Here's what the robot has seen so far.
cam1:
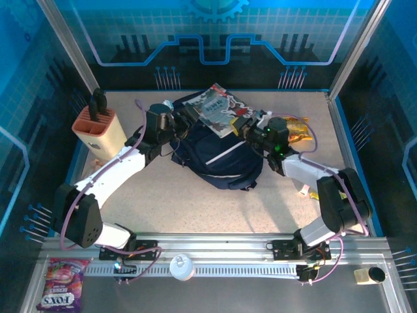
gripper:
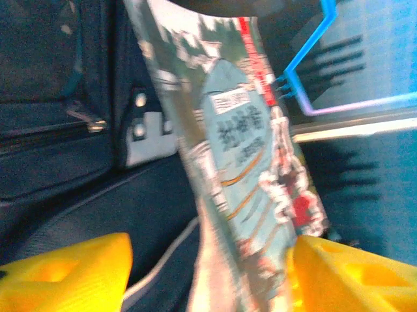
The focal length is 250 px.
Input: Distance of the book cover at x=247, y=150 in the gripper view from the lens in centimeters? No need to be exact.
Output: 19 cm
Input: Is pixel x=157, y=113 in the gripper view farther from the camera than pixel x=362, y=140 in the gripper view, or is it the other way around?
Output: pixel x=362, y=140 in the gripper view
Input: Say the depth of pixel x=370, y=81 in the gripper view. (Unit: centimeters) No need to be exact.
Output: 58 cm
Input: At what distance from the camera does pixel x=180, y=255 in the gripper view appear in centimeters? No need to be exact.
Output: 32 cm
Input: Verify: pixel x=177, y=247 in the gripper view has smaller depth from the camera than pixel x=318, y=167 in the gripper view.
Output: yes
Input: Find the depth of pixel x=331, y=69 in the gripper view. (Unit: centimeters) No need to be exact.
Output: 56 cm
